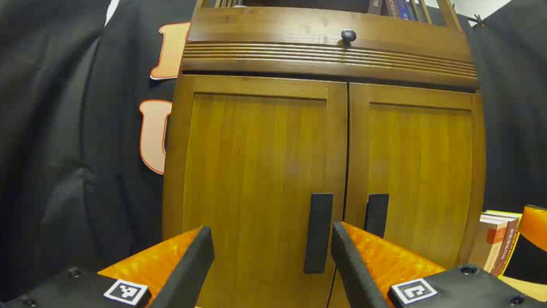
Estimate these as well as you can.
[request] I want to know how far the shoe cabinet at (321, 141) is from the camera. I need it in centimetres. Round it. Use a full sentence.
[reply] From where the picture was taken, the shoe cabinet at (321, 141) is about 37cm away.
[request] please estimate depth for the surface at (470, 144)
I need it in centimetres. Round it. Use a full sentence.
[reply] The camera is separated from the surface at (470, 144) by 35cm.
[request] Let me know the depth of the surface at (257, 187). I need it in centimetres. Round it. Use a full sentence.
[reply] From the lens, the surface at (257, 187) is about 38cm away.
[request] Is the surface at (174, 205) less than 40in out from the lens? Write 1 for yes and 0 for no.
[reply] 1
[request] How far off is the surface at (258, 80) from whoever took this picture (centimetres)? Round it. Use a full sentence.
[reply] The surface at (258, 80) is at a depth of 38cm.
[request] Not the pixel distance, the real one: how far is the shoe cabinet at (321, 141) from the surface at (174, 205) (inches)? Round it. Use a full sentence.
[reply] The vector from the shoe cabinet at (321, 141) to the surface at (174, 205) has a length of 10in.
